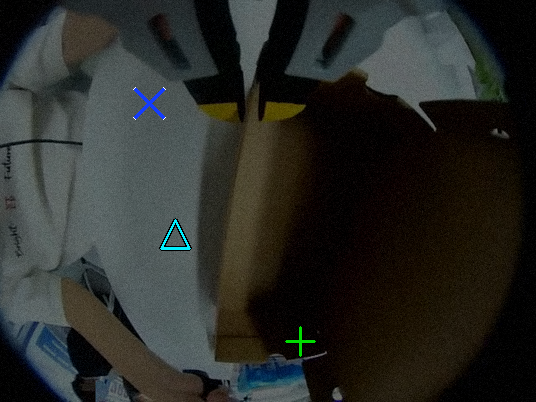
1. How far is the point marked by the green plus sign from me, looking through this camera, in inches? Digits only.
6.9
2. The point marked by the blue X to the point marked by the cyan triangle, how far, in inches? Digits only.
5.9
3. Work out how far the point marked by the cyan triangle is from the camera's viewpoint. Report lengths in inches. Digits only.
7.3
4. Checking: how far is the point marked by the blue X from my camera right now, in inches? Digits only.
5.5
